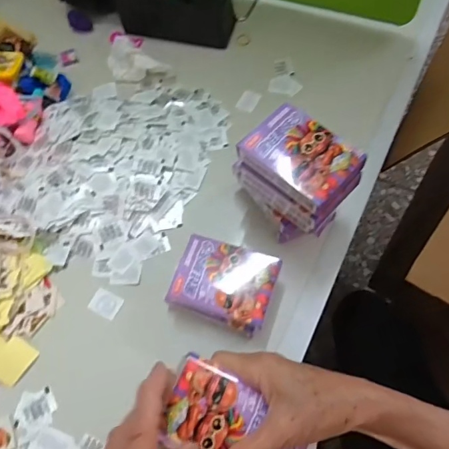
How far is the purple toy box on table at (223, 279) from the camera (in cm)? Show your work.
Endpoints: (177, 266), (270, 301)
Real size ≈ 9.5 cm
Size in the image = √((270 - 177)² + (301 - 266)²) = 99 px
Focal length ≈ 420 px
Distance from the camera = focal length × real size / size in the image = 420 × 9.5 / 99 = 40.3 cm
